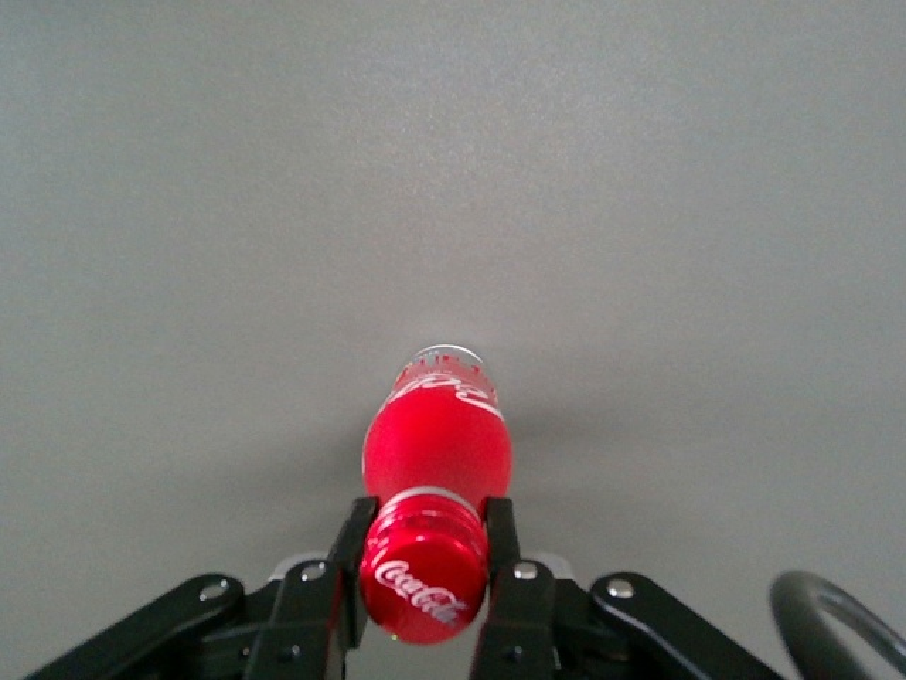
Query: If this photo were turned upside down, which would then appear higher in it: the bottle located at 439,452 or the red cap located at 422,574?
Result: the red cap
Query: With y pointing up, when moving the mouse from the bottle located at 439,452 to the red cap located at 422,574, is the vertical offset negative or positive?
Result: negative
